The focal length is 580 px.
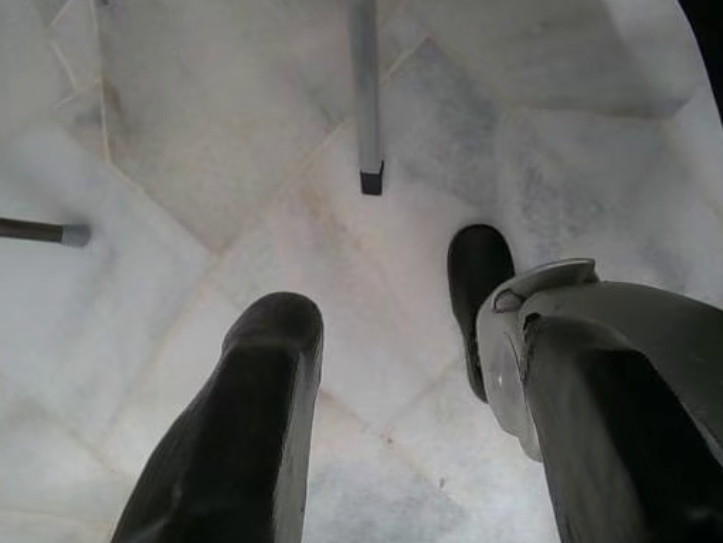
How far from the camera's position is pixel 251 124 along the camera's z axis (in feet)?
2.079

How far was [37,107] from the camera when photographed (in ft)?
2.163

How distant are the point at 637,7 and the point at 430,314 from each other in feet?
1.262

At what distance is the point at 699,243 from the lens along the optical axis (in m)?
0.597

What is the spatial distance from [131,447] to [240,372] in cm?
70.2

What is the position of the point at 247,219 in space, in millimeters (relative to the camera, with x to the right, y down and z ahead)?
(-126, -58, 645)

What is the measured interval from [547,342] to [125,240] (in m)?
0.650

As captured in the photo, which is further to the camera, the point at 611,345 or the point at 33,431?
the point at 33,431

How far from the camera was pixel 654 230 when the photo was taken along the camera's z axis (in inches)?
23.68

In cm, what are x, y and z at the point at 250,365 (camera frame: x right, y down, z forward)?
(-1.4, 1.2, 7.2)

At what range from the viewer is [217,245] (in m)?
0.653

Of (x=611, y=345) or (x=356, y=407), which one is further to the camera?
(x=356, y=407)

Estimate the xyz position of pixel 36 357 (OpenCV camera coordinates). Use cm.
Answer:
(-38.8, 10.4, 69.6)

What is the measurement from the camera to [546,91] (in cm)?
60.0

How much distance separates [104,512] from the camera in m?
0.707

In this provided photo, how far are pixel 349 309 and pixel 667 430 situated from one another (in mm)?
582

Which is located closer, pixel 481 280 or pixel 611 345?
pixel 611 345

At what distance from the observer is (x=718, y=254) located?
59.6 centimetres

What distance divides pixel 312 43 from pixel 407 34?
0.334 feet

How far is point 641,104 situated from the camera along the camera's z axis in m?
0.592

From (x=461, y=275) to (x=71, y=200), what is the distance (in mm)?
450
